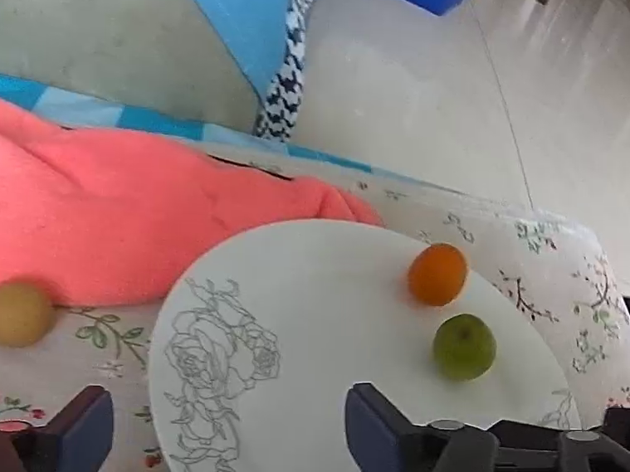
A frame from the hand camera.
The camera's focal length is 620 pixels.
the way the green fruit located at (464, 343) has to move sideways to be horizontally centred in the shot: left.
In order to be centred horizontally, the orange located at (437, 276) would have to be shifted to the left.
